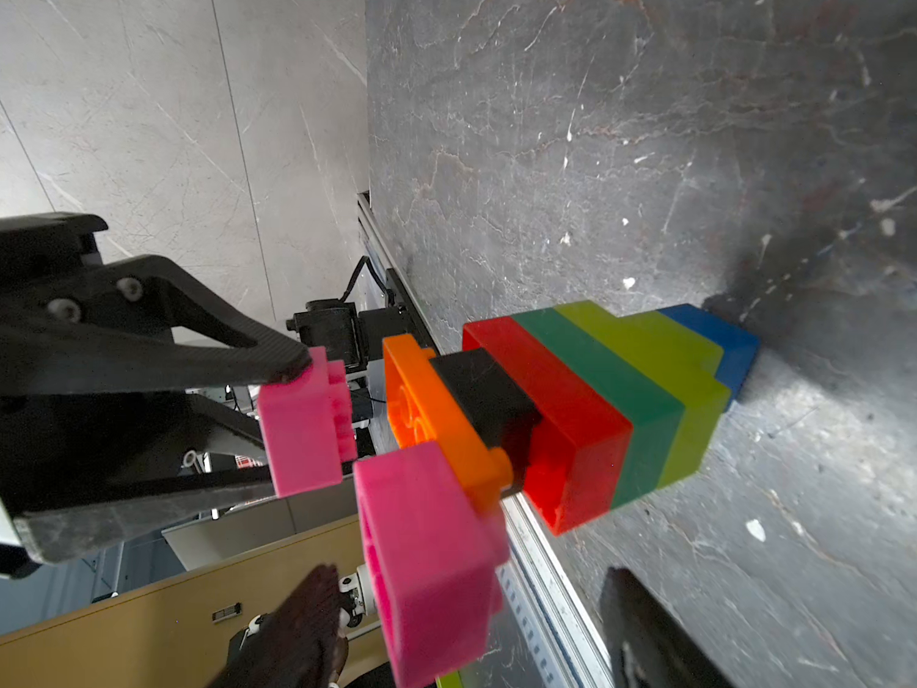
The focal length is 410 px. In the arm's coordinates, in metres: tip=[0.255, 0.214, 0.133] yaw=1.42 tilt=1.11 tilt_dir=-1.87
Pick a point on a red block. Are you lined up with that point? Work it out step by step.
Red block: at (580, 437)
Where the gripper would land if lowered vertically: (797, 447)
Gap right in the picture: about -0.015 m
Gap up in the picture: about 0.019 m
Picture right, in the arm's axes = (cos(yaw), sin(yaw)) = (cos(1.42), sin(1.42)) = (0.150, 0.989)
Picture up, in the arm's axes = (-sin(yaw), cos(yaw)) = (-0.989, 0.150)
Move = gap right * picture right + gap up * picture up = -0.015 * (0.150, 0.989) + 0.019 * (-0.989, 0.150) = (-0.021, -0.012) m
Goal = tip + move = (0.255, 0.214) + (-0.021, -0.012) = (0.234, 0.202) m
Length of the move = sqrt((-0.021)^2 + (-0.012)^2) = 0.024 m
Lined up (within 0.02 m)? 0.024 >= 0.02, so no
